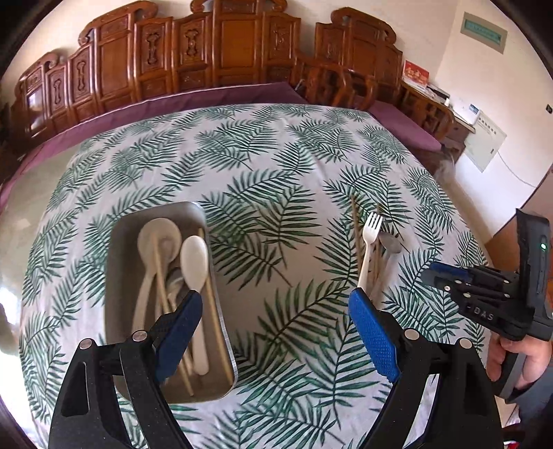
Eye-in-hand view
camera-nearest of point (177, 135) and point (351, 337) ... point (351, 337)
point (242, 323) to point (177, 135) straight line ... 41.9 centimeters
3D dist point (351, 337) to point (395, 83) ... 168.7 centimeters
